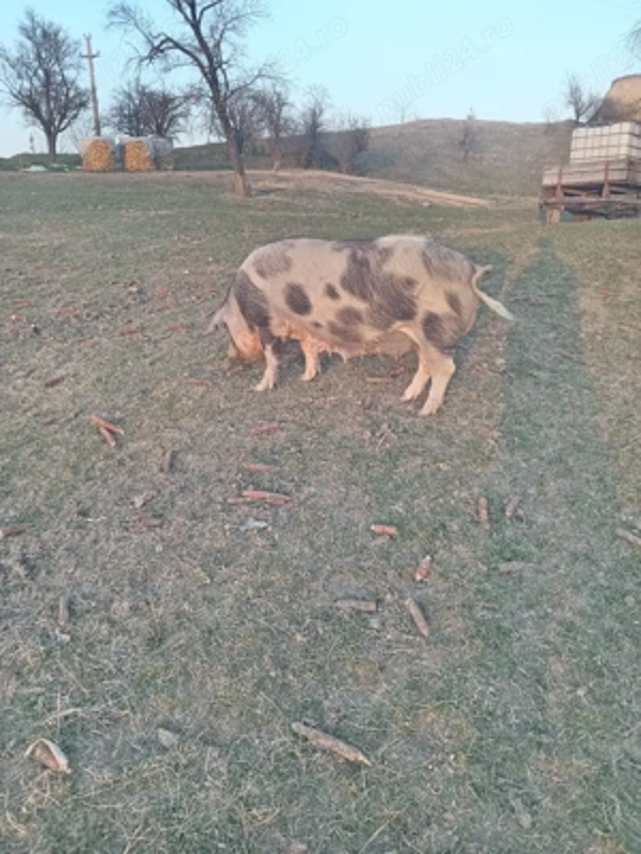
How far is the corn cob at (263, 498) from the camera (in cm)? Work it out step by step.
Opposite edges: (242, 494), (290, 501)
Real span ~ 21.1 cm
Span in pixels = sqrt((290 - 242)**2 + (501 - 494)**2) = 49 px
Focal length ~ 620 px
Distance from the camera = focal length * real span / span in pixels = 620 * 21.1 / 49 = 267.0 cm
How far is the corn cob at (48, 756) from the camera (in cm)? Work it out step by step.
Opposite edges: (27, 747), (71, 770)
Real span ~ 12.0 cm
Span in pixels = sqrt((71 - 27)**2 + (770 - 747)**2) = 50 px
Distance from the camera = focal length * real span / span in pixels = 620 * 12.0 / 50 = 148.8 cm
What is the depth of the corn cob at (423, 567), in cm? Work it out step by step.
Opposite edges: (428, 555), (418, 582)
Real span ~ 10.3 cm
Span in pixels = sqrt((428 - 418)**2 + (582 - 555)**2) = 29 px
Distance from the camera = focal length * real span / span in pixels = 620 * 10.3 / 29 = 220.2 cm
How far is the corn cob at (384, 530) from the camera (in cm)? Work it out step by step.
Opposite edges: (369, 529), (398, 531)
Real span ~ 11.3 cm
Span in pixels = sqrt((398 - 369)**2 + (531 - 529)**2) = 29 px
Distance from the camera = focal length * real span / span in pixels = 620 * 11.3 / 29 = 241.6 cm
